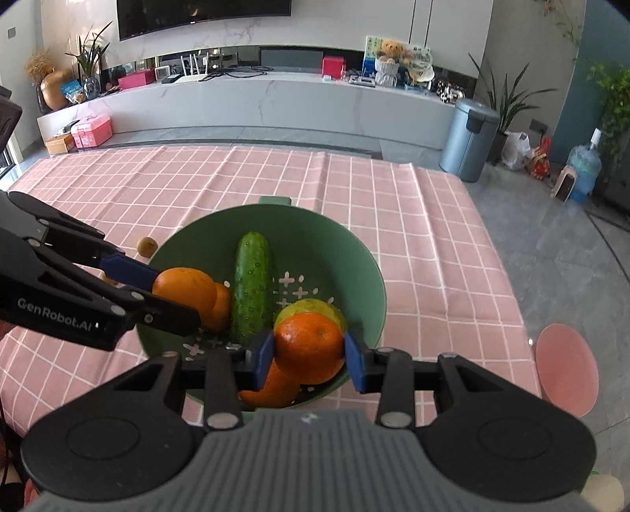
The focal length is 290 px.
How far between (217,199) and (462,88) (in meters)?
1.782

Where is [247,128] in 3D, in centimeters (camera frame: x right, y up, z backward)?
(-37.7, 80.0, -156.2)

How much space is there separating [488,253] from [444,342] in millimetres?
179

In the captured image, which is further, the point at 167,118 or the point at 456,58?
the point at 167,118

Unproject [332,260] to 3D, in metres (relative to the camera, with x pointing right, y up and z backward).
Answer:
(0.019, 0.004, -0.273)

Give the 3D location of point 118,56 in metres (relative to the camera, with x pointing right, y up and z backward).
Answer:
(-1.405, 1.519, -1.376)

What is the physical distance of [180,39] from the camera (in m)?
1.339

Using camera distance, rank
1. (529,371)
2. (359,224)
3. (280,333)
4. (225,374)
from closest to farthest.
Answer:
1. (225,374)
2. (280,333)
3. (529,371)
4. (359,224)

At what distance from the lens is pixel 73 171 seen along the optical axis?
1.599ft

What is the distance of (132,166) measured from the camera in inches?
18.98

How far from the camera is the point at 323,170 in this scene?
1.550 ft

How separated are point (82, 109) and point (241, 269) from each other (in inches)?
91.43

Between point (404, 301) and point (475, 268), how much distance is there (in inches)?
5.00

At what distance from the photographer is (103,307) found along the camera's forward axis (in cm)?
10.0

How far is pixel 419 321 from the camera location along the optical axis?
285 millimetres

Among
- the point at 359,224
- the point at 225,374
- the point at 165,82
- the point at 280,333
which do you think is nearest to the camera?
the point at 225,374

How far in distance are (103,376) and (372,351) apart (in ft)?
0.861

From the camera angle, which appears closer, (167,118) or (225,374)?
(225,374)

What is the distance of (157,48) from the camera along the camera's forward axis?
4.510ft

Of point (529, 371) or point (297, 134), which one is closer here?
point (529, 371)

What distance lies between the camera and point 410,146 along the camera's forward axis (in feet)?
5.019

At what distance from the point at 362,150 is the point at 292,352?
1.465 meters

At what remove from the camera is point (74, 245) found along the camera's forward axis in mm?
140
